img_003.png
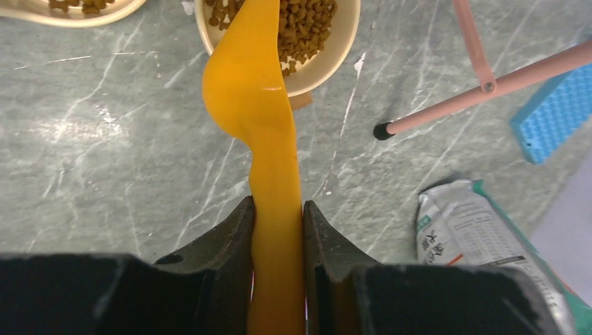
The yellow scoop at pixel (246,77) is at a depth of 140 mm.
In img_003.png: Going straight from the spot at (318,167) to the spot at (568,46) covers 416 mm.
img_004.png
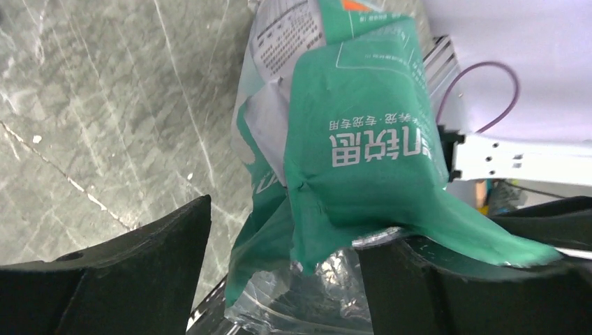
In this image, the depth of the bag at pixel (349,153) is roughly 112 mm.
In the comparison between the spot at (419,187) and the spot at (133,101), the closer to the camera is the spot at (419,187).
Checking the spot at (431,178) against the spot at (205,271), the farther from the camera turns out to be the spot at (205,271).
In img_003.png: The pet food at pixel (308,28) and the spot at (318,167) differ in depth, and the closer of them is the pet food at pixel (308,28).
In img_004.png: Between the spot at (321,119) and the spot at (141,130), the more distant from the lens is the spot at (141,130).
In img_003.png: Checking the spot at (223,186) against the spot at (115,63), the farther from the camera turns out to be the spot at (223,186).
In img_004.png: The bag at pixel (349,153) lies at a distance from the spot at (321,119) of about 19 mm.
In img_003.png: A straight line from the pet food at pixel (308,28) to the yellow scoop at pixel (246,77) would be 144 mm long.
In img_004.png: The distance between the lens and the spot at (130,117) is 308 mm.
